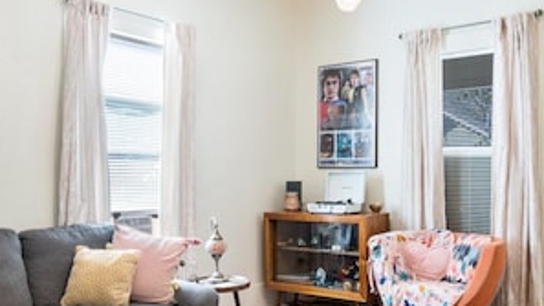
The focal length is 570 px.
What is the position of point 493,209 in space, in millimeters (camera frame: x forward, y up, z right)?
(4070, -407, 1585)

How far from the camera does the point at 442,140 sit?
439cm

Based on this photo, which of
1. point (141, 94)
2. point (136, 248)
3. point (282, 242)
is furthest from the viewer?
point (282, 242)

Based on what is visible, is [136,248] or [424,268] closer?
[136,248]

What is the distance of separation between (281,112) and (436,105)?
1.38m

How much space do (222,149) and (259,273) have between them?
1.14 m

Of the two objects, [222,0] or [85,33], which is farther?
[222,0]

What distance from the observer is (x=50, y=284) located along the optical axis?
2.97 metres

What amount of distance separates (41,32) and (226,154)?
1.72 m

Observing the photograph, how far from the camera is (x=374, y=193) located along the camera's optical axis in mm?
4771

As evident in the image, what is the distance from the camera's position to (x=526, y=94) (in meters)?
3.94

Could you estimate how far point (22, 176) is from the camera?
3234mm

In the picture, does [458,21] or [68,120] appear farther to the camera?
[458,21]

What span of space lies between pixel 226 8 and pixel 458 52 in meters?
1.85

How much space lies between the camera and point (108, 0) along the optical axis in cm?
373

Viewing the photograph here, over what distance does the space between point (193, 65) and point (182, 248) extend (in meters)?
1.49

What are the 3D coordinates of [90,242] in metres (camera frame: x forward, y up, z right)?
(3.26, -0.52, -1.04)

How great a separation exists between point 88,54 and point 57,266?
130cm

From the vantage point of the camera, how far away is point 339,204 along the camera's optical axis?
4.64m

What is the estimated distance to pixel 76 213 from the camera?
3.38 m

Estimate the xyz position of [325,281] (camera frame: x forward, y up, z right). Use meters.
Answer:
(4.66, -1.06, 0.44)

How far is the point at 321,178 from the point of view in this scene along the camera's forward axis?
200 inches

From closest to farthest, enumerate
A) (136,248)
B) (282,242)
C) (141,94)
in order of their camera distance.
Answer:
(136,248) < (141,94) < (282,242)
